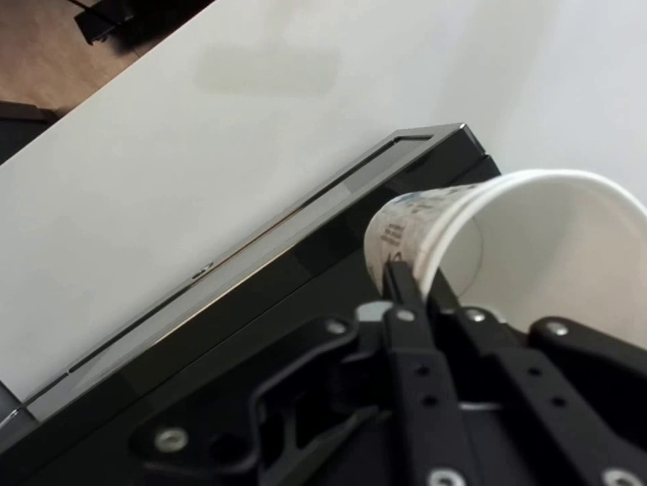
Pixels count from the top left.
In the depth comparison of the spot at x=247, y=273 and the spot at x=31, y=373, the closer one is the spot at x=247, y=273.
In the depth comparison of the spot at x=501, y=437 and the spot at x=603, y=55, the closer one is the spot at x=501, y=437.
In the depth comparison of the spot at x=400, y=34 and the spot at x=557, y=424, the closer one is the spot at x=557, y=424.
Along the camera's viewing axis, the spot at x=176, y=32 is 0.616 meters out.
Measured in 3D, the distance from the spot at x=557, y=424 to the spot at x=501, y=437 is 0.011 meters.
